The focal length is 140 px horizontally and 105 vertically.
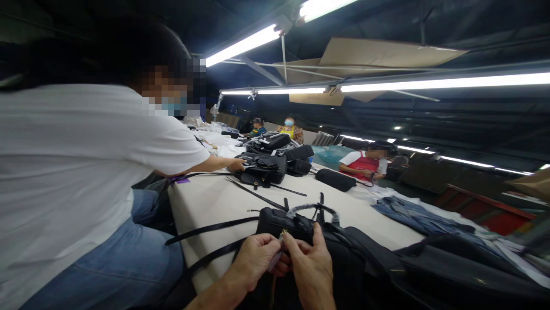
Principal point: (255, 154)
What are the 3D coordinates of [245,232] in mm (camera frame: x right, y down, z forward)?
(-32, 335, 435)

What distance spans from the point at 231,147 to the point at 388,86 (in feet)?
5.164

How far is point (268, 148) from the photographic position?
130.4cm

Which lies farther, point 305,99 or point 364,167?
point 305,99

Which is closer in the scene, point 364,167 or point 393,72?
point 393,72

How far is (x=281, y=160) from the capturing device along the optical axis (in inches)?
34.86

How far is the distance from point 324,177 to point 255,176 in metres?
0.637

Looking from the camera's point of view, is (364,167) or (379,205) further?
(364,167)

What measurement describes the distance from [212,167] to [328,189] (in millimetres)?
870

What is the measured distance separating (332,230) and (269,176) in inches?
19.46

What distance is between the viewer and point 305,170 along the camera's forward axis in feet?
3.825

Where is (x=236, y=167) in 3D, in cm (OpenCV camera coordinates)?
(-11.3, 10.4, 79.3)

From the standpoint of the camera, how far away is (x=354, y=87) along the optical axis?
125.6cm

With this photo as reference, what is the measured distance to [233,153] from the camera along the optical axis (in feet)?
3.675

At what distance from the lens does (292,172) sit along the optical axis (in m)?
1.067

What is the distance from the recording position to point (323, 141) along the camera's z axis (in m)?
3.177

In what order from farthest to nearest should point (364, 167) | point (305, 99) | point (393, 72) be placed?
point (305, 99), point (364, 167), point (393, 72)

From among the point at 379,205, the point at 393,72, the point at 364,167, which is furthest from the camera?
the point at 364,167

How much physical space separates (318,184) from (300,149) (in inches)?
15.88

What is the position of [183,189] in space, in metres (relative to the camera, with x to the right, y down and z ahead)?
(-0.321, 0.209, 0.601)

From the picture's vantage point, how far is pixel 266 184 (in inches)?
31.69

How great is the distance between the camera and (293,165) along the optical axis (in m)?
1.028

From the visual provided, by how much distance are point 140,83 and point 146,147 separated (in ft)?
0.692
